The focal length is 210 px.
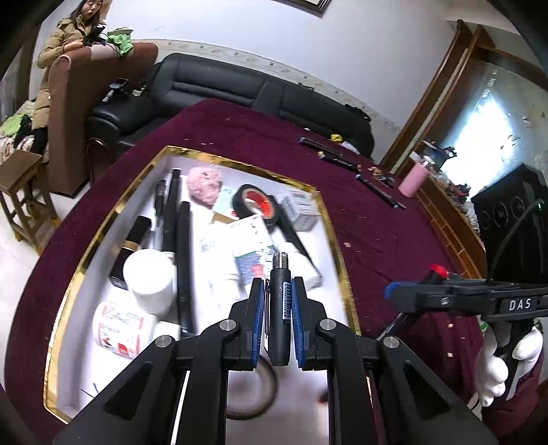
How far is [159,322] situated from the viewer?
0.404ft

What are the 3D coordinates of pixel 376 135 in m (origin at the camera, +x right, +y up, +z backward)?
(0.973, 0.923, -1.701)

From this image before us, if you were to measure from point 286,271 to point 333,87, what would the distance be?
182.3cm

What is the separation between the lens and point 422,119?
4.161 feet

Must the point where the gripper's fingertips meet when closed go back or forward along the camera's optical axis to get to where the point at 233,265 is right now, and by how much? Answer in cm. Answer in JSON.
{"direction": "forward", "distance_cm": 4.4}

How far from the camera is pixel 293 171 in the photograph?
1.349 feet

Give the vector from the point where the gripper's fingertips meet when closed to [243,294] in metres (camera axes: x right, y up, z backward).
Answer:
(-0.025, -0.017, -0.035)

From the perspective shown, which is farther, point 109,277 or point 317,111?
point 317,111

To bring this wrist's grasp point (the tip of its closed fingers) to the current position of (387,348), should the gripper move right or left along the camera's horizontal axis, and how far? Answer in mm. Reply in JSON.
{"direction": "right", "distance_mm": 41}

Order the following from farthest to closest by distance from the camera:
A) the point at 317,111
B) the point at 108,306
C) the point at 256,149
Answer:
the point at 317,111 → the point at 256,149 → the point at 108,306

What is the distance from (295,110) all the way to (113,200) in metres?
1.453

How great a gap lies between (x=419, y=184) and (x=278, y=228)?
2.220ft

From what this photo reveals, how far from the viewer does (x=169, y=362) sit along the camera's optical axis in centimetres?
5.6

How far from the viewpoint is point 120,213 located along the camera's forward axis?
0.157 m

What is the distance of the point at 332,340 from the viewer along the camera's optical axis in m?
0.071

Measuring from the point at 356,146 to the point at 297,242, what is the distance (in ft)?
5.190

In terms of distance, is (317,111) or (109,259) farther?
(317,111)

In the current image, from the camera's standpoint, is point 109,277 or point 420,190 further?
point 420,190

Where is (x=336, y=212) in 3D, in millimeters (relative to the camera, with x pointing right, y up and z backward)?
(111, 36, -367)

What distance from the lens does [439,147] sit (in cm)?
103.2

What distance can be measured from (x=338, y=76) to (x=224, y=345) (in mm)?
1883

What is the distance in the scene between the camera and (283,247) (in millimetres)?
238

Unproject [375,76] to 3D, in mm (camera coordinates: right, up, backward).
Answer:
(854, 1318, -1268)

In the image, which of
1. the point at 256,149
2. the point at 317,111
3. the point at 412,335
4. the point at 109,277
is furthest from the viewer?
the point at 317,111

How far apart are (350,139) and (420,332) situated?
1.603 m

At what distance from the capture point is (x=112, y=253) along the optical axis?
0.479ft

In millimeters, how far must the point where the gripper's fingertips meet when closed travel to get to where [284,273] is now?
15
